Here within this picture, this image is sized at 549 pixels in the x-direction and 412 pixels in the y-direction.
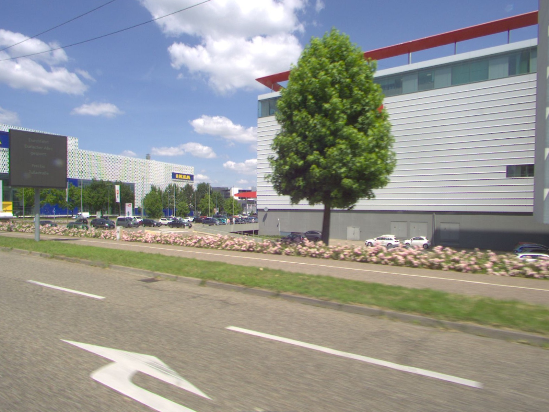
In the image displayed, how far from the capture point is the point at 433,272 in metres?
9.13

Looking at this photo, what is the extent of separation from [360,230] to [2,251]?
161 feet

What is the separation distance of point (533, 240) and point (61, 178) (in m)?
52.1

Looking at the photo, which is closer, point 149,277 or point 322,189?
point 149,277

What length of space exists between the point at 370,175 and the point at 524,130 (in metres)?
44.3

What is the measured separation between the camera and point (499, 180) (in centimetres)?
4588

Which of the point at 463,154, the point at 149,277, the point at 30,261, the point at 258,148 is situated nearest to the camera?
the point at 149,277

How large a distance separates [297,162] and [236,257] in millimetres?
3811

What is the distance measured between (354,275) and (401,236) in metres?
47.5

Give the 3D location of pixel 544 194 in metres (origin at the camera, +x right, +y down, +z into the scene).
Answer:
(23.99, -0.98, 30.60)

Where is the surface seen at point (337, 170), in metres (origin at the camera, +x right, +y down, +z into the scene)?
(2.11, -1.14, 11.33)

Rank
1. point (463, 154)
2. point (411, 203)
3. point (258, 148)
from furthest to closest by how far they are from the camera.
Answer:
point (258, 148), point (411, 203), point (463, 154)

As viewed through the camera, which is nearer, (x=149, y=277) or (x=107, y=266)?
(x=149, y=277)

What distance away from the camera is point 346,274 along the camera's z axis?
845 centimetres

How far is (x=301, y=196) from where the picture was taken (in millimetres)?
12638

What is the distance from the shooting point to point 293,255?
12437 mm

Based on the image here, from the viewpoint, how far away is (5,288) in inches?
265

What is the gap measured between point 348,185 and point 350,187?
108 millimetres

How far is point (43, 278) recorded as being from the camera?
25.9 feet

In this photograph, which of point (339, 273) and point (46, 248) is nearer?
point (339, 273)

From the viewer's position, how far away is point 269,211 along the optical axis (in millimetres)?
65076

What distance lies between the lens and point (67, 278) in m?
8.16

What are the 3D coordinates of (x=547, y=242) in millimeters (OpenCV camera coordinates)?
(34419, 4486, 43268)
